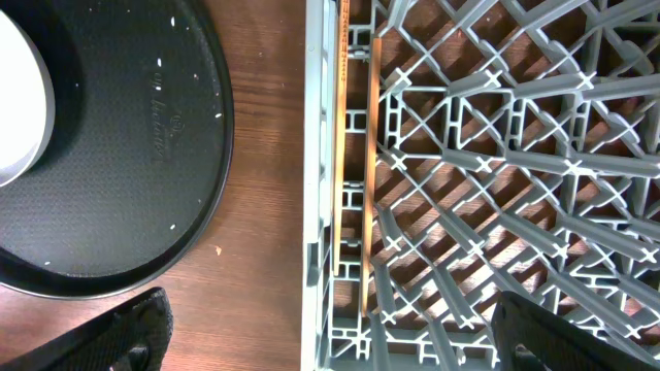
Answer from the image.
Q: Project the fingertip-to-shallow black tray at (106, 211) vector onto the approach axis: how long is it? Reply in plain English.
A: 8.6 inches along the approach axis.
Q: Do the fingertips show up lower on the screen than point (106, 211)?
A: Yes.
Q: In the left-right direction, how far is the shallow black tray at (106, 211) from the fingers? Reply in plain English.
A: About 8.8 inches left.
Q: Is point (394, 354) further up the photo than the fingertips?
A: No.
